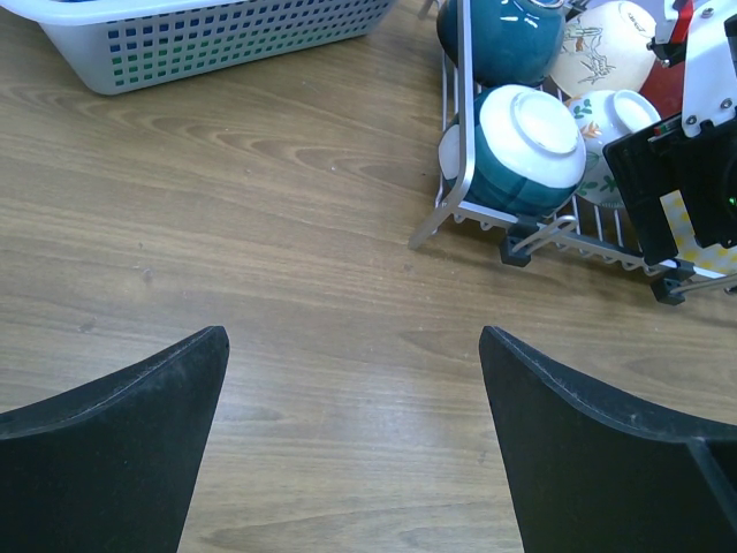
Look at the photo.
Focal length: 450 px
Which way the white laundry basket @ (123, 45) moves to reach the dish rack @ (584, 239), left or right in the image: right.
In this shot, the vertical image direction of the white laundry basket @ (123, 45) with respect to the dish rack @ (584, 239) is up.
